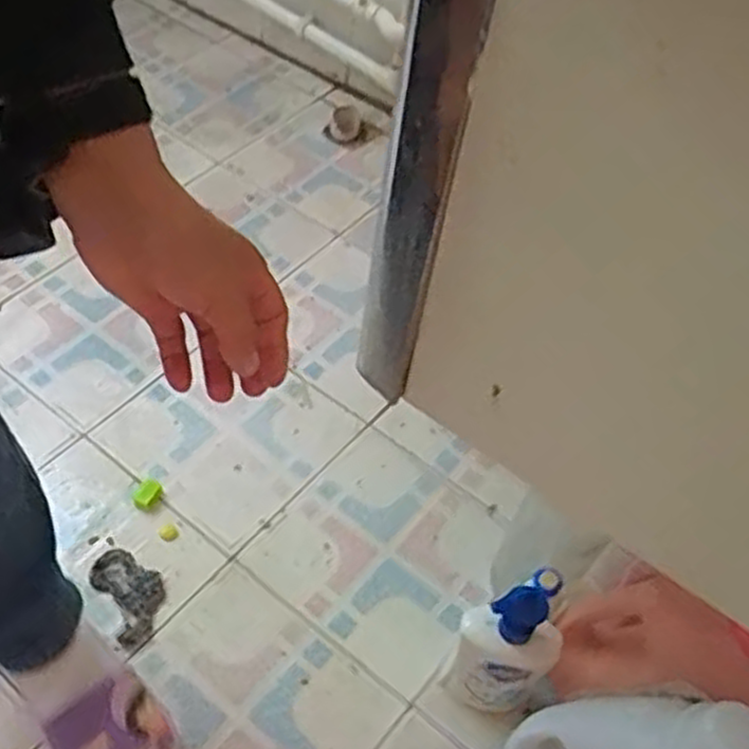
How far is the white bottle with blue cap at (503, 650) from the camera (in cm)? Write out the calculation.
Opposite edges: (555, 572), (460, 701)
Physical span: about 14.7 cm
Apparent span = sqrt((555 - 460)^2 + (701 - 572)^2) = 160 px
Focal length: about 820 px
Distance from the camera = focal length * physical span / apparent span = 820 * 14.7 / 160 = 75.3 cm
